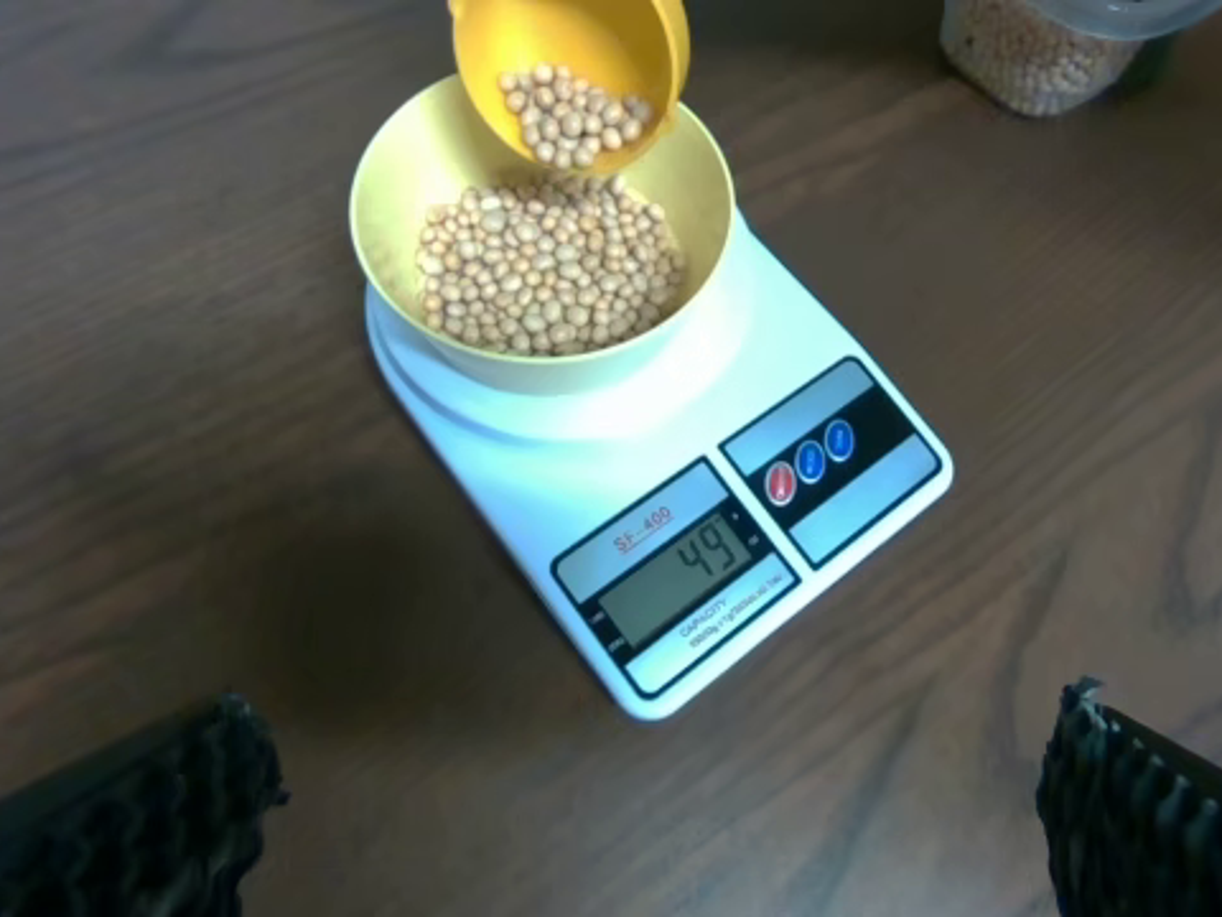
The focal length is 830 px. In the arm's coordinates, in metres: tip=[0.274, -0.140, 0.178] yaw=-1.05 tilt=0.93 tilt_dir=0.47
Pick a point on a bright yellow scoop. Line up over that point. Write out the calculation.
Bright yellow scoop: at (571, 62)
Spot straight below the gripper: (619, 830)
Offset right in the picture ≈ -0.025 m
Offset up in the picture ≈ 0.215 m
Picture right, in the arm's axes = (cos(yaw), sin(yaw)) = (cos(-1.05), sin(-1.05)) = (0.498, -0.867)
Picture up, in the arm's axes = (-sin(yaw), cos(yaw)) = (0.867, 0.498)
Move = offset right * picture right + offset up * picture up = -0.025 * (0.498, -0.867) + 0.215 * (0.867, 0.498) = (0.174, 0.129) m
New position = tip + move = (0.274, -0.140) + (0.174, 0.129) = (0.448, -0.011) m
Length of the move = sqrt(0.174^2 + 0.129^2) = 0.217 m
Lined up before the move (within 0.02 m)? 0.217 >= 0.02, so no
